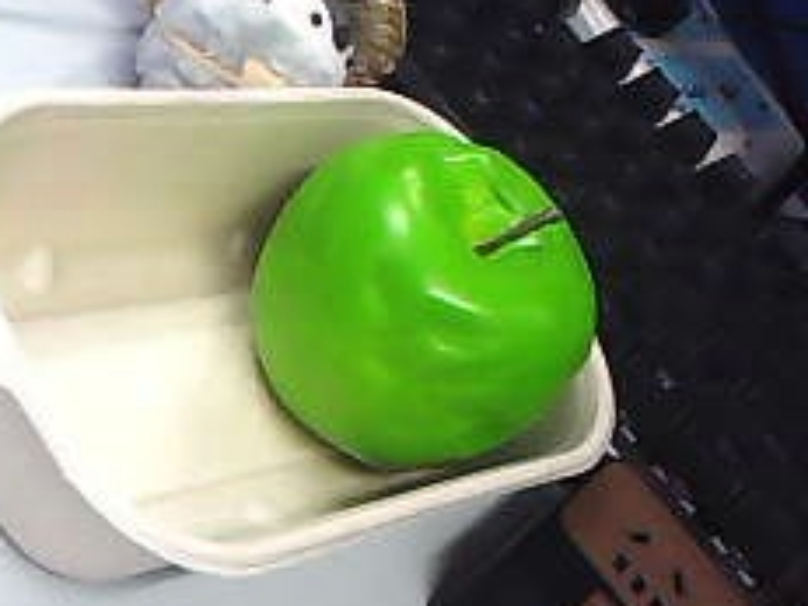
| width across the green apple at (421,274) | 0.083 m |
